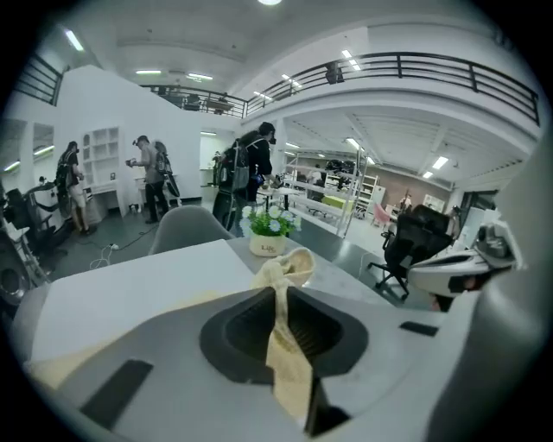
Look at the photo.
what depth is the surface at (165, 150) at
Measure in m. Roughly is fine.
2.2 metres
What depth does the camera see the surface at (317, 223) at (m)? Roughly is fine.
2.9 metres
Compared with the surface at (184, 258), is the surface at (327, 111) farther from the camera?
Yes
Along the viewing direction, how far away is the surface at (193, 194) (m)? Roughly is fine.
3.0 metres
